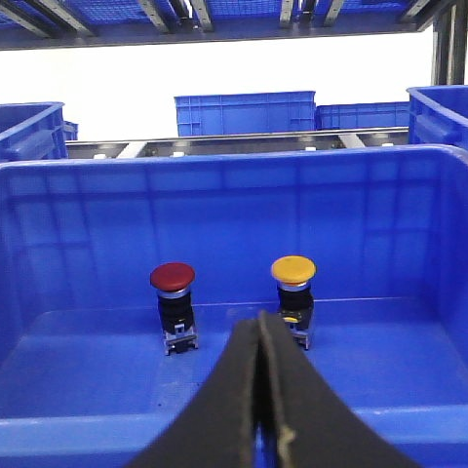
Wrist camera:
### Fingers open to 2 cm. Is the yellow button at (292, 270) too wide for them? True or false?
true

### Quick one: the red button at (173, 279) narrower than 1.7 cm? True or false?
false

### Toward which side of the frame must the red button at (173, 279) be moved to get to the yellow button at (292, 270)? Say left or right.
right

